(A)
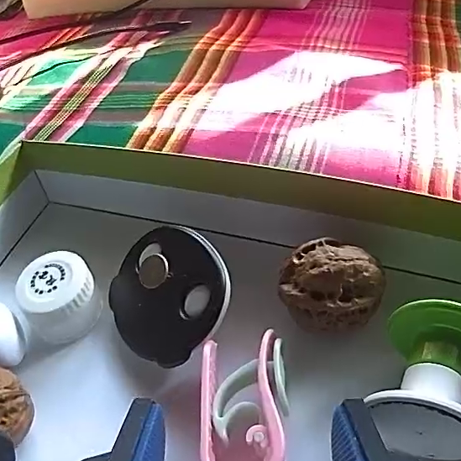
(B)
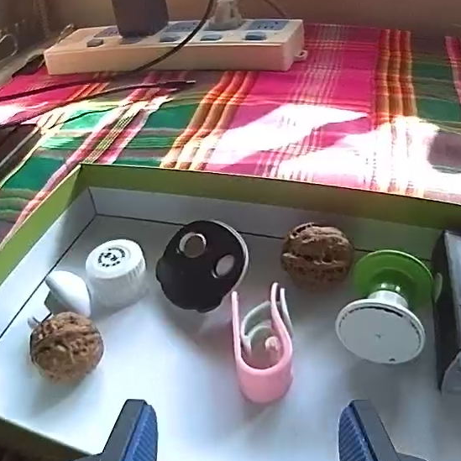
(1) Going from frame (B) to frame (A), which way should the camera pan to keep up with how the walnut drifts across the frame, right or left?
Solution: right
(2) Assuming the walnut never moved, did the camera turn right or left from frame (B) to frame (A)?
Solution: left
